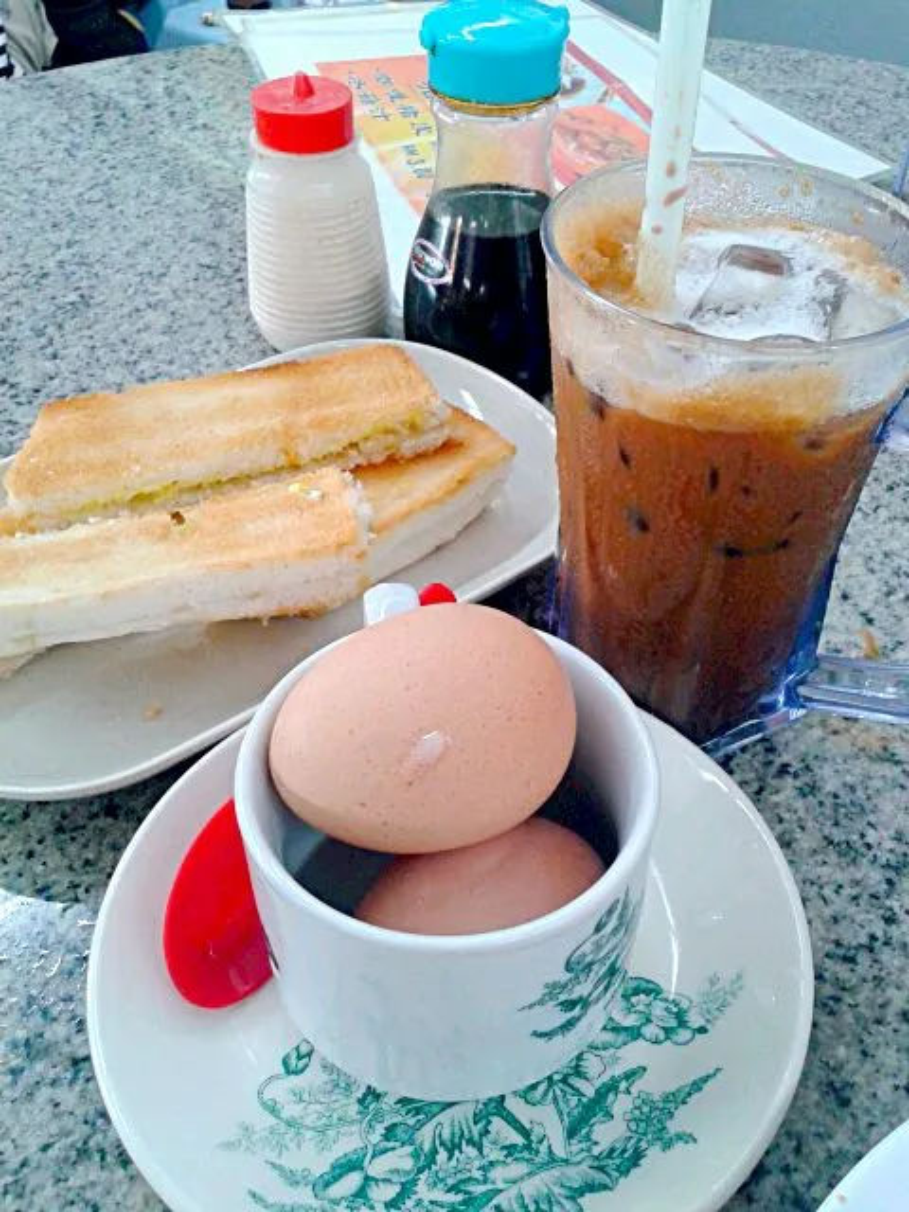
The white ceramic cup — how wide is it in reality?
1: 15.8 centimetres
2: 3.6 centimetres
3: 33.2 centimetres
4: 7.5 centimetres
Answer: 4
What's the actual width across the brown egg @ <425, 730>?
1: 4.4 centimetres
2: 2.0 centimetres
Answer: 1
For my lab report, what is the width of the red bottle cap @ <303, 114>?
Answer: 3.0 centimetres
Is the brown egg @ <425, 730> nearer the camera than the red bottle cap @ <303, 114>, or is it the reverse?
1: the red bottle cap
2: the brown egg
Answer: 2
